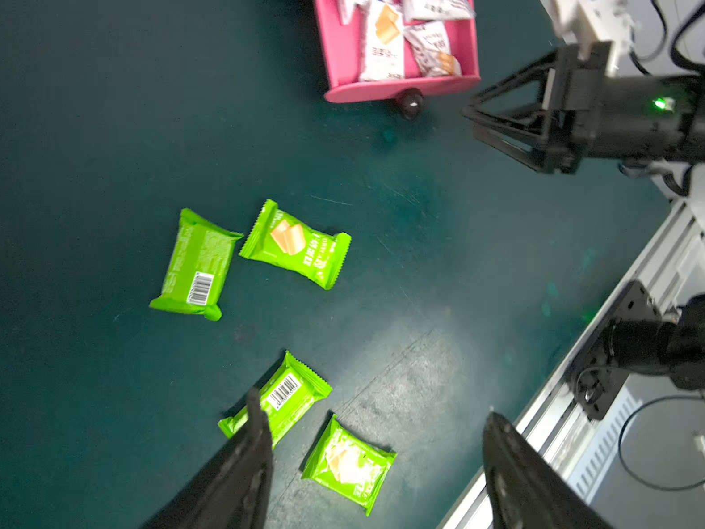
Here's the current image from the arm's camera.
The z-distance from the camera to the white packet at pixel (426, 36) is 307 millimetres.
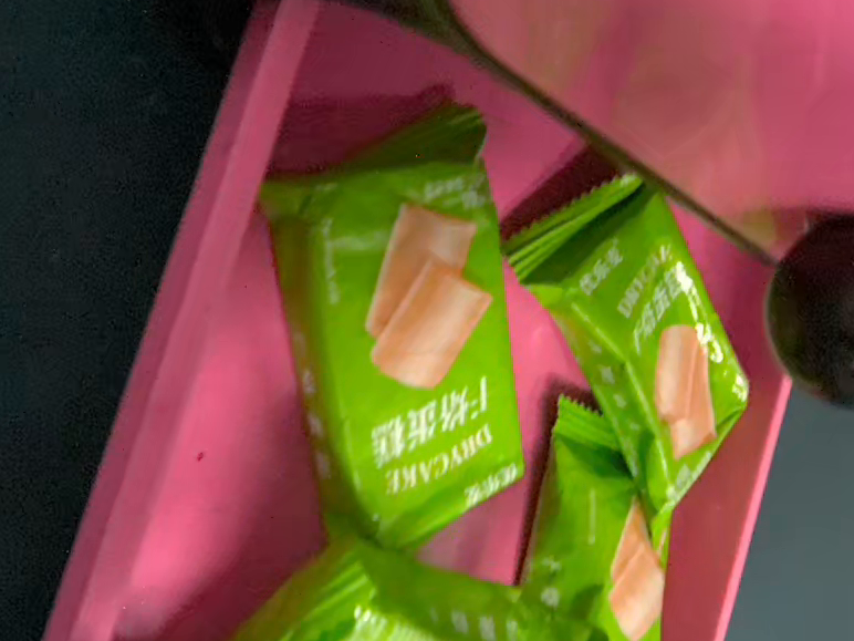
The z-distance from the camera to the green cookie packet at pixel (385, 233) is 132 millimetres.
